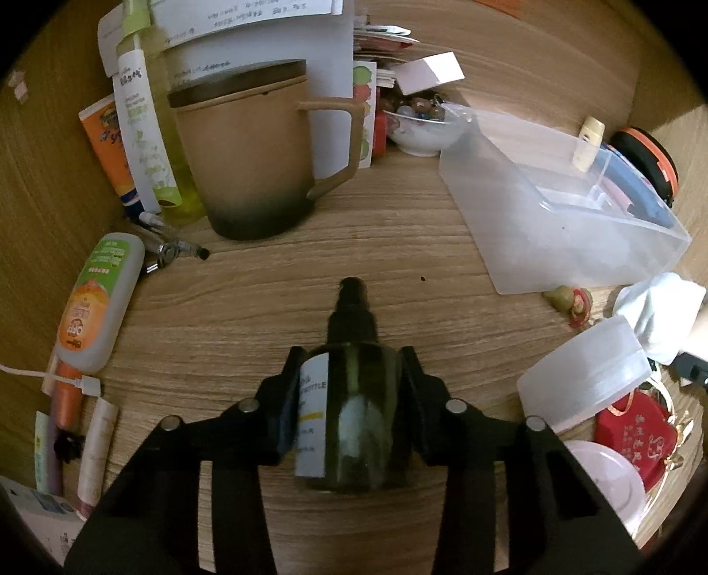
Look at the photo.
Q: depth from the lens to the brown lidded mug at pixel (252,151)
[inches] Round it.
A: 5
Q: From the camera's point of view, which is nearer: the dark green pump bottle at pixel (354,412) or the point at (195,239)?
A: dark green pump bottle at pixel (354,412)
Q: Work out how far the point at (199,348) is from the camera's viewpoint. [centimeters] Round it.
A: 13
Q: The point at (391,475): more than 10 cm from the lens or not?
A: no
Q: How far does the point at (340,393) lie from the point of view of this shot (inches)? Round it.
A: 3
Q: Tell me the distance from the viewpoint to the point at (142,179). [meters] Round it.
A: 0.18
